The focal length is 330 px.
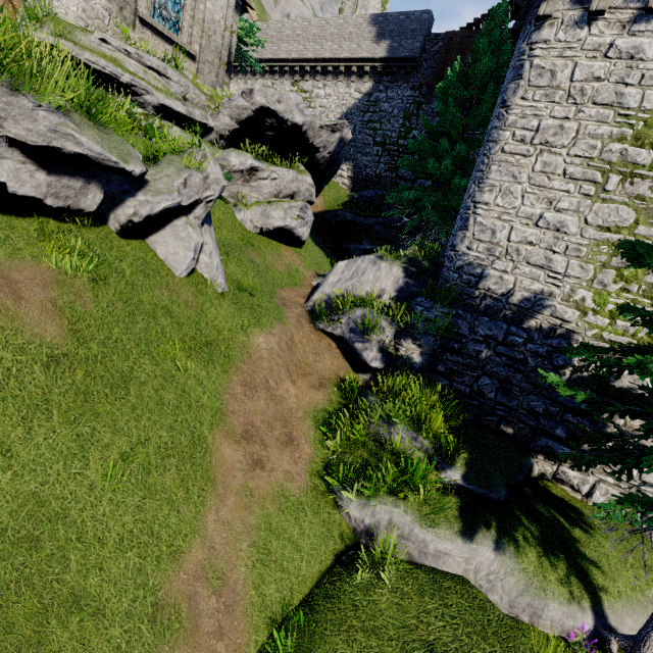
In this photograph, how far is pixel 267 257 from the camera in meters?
12.2

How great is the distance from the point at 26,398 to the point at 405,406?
6404mm

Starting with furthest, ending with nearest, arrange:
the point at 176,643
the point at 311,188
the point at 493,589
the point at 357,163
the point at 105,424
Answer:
the point at 357,163 → the point at 311,188 → the point at 493,589 → the point at 105,424 → the point at 176,643

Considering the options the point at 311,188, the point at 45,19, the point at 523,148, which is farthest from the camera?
the point at 311,188

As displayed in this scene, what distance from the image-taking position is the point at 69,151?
201 inches

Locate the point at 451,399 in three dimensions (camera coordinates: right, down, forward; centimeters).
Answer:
(284, 166, 742)

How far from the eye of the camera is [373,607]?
493cm

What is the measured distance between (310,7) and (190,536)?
11038cm

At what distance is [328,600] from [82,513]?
3700mm

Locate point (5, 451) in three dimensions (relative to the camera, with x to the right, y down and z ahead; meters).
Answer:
(-3.75, 1.46, 3.81)

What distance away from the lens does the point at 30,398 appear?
4230mm

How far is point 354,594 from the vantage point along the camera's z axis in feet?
16.5

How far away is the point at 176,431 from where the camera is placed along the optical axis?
17.4 feet

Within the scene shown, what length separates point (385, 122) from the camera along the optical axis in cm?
2241

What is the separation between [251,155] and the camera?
12398 mm

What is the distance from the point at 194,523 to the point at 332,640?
2482mm

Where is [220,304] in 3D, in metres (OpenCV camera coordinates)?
(-2.58, -0.54, 7.98)

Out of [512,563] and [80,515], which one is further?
[512,563]

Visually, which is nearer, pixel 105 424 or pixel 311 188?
pixel 105 424

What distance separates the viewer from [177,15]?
13250mm

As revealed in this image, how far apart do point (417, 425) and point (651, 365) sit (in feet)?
13.1

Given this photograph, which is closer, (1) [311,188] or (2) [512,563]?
(2) [512,563]

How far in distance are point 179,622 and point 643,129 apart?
1200 centimetres
